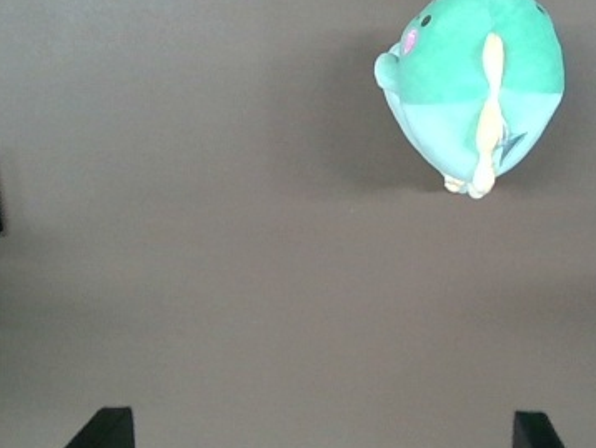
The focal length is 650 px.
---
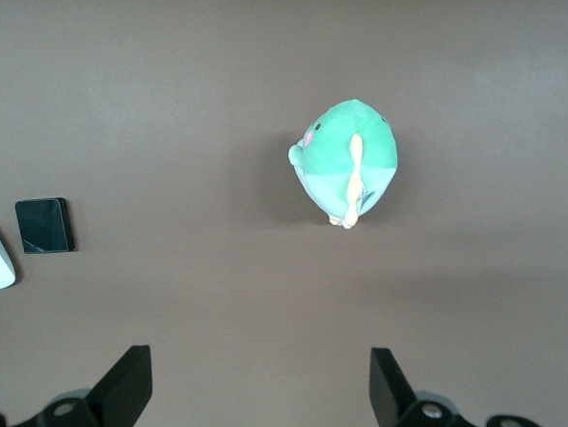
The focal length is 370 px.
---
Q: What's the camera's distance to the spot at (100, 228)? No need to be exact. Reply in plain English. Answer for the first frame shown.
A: Relative to the camera, the spot at (100, 228) sits at a depth of 24 in.
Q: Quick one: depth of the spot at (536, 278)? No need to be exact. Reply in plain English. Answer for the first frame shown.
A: The range from the camera to the spot at (536, 278) is 22 in.
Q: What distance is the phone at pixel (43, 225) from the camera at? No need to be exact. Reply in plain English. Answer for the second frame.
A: Seen from the camera, the phone at pixel (43, 225) lies at a depth of 23 in.
